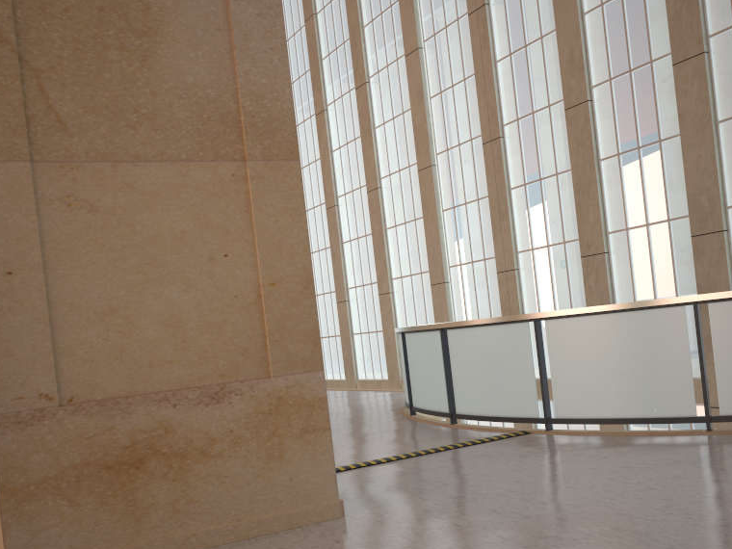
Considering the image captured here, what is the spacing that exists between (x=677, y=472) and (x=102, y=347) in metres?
5.73

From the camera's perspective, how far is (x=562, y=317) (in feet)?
39.6

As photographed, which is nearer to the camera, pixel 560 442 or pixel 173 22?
pixel 173 22

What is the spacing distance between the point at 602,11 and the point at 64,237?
15.4m

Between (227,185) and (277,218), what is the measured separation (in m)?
0.56

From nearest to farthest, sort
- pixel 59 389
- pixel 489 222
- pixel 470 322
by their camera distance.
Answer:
pixel 59 389, pixel 470 322, pixel 489 222

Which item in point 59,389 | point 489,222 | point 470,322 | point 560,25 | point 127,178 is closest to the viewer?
point 59,389

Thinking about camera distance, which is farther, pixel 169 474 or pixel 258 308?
pixel 258 308

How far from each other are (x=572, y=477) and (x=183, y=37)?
5.85m

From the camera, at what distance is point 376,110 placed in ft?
93.8

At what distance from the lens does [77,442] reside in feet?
23.6

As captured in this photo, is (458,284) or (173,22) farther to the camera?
(458,284)

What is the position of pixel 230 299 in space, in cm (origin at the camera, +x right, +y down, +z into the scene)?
(-126, 23, 799)

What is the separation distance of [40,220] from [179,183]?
1258mm

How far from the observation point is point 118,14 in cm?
782

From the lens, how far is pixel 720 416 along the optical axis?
34.8ft

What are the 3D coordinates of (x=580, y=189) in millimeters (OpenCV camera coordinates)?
(5032, -1992, 20129)

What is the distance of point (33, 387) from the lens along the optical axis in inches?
278

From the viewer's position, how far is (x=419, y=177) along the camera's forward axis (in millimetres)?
26255

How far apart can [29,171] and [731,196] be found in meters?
13.7

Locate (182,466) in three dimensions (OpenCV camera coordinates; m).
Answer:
(-1.65, 1.72, 7.57)

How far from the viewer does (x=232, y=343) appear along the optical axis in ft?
26.1

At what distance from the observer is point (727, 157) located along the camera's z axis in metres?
16.7
